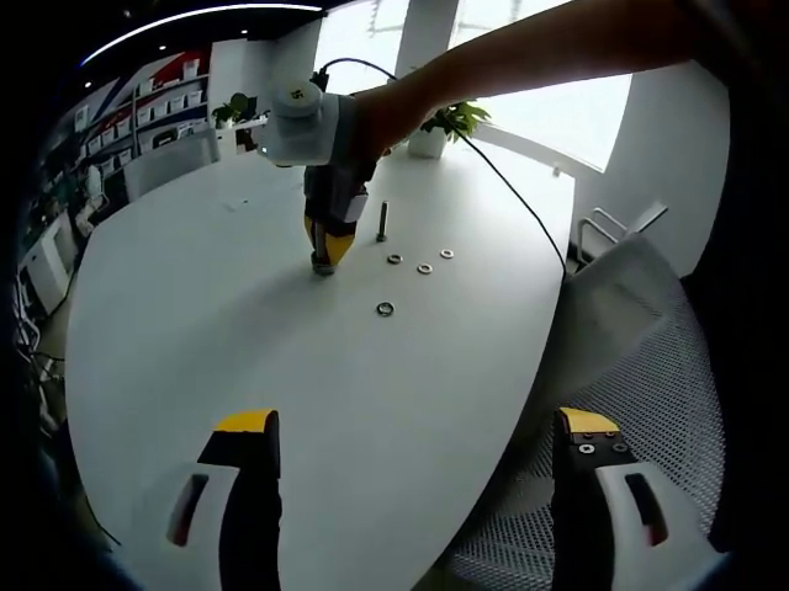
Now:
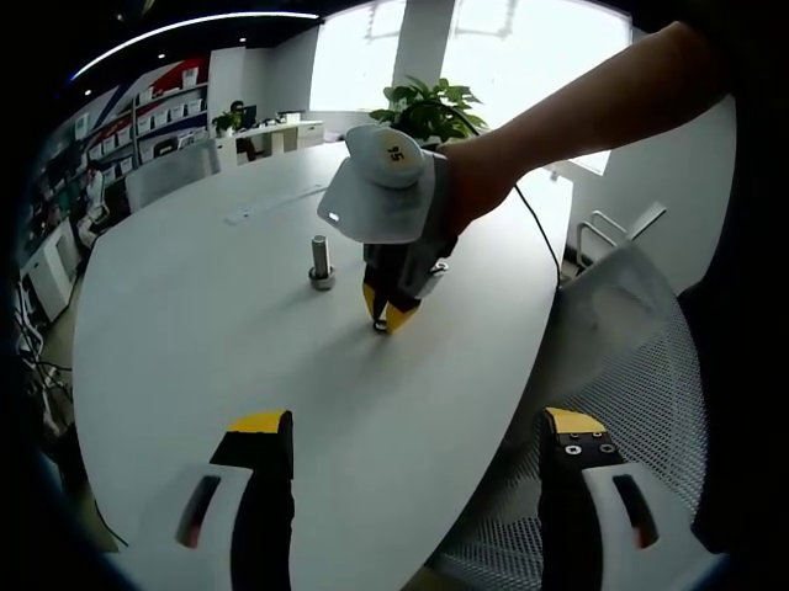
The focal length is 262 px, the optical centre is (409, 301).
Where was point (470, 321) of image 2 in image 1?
[475, 311]
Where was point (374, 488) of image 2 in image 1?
[375, 487]
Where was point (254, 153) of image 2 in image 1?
[253, 145]
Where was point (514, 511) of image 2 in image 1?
[527, 509]
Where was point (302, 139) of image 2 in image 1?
hidden
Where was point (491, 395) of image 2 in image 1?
[499, 388]
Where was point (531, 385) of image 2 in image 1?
[539, 378]
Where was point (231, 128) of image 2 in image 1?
[231, 119]
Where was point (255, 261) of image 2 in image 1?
[252, 246]
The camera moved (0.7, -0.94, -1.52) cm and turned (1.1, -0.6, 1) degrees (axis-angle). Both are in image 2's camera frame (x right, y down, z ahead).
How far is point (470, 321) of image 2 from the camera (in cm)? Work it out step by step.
Match in image 1: (475, 311)
Lens distortion: small
Without the rotation = (475, 311) rotated by (-1.1, 0.6, -1) degrees = (478, 315)
Shift in x = 478 - 470 = 8 px, too small to triangulate
Estimated depth ≈ 31.3 cm
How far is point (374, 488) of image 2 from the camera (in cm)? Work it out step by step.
Match in image 1: (375, 487)
Lens distortion: too large to triangulate
Estimated depth ≈ 16.4 cm
